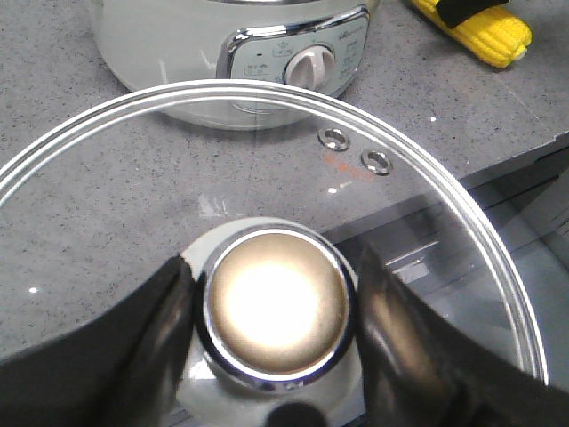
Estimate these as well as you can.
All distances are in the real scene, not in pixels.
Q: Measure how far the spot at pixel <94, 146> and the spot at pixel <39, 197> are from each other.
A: 0.058 m
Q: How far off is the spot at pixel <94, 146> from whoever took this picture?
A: 0.362 m
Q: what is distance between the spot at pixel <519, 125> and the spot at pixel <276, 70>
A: 0.274 m
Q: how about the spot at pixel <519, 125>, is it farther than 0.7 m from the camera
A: No
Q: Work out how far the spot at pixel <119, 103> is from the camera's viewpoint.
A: 0.189 m
